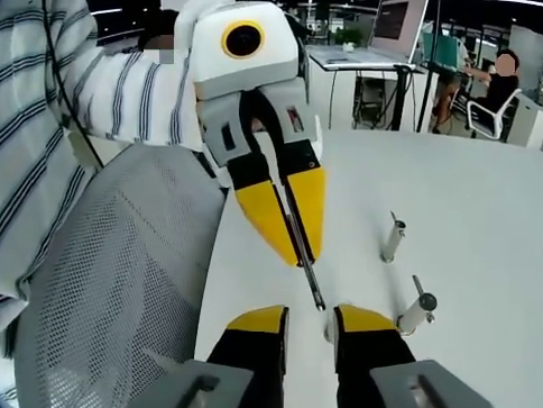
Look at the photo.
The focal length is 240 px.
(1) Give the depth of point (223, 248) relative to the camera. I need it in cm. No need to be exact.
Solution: around 32 cm
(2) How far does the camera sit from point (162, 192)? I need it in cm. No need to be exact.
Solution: around 31 cm
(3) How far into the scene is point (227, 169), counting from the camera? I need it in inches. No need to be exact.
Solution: around 5 in
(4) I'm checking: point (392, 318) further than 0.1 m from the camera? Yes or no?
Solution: yes
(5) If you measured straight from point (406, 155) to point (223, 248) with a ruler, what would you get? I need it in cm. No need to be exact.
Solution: around 42 cm
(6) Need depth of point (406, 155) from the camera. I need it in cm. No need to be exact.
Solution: around 46 cm
